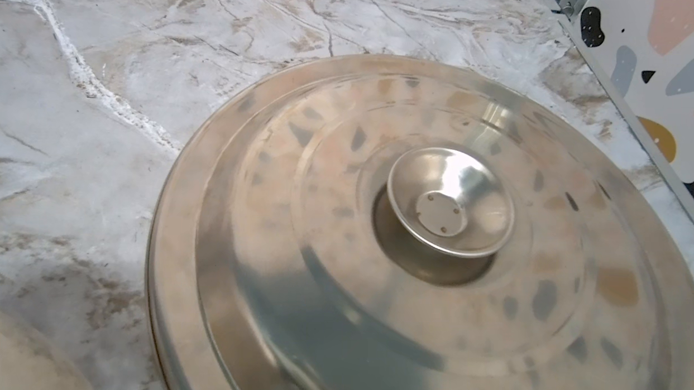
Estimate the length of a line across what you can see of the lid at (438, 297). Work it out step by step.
Physical size ≈ 23.9 cm
Edges: (152, 317), (692, 280)
Size in pixels = √((692 − 152)² + (317 − 280)²) = 541 px
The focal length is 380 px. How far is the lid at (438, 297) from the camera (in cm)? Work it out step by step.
Distance from the camera = focal length × physical size / size in pixels = 380 × 23.9 / 541 = 16.8 cm
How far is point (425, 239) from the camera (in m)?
0.15
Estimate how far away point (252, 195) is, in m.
0.17
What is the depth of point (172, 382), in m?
0.13
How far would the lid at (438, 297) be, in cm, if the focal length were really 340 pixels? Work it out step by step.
Distance from the camera = focal length × physical size / size in pixels = 340 × 23.9 / 541 = 15.0 cm
